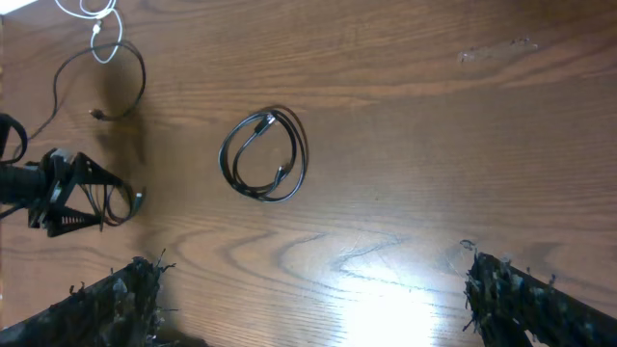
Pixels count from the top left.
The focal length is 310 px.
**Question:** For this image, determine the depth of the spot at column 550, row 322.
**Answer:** roughly 62 mm

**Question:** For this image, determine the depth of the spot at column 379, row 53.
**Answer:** roughly 422 mm

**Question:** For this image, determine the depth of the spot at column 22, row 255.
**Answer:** roughly 754 mm

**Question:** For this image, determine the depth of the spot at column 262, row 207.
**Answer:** roughly 491 mm

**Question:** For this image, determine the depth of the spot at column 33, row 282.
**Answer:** roughly 735 mm

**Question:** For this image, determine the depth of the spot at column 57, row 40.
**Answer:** roughly 710 mm

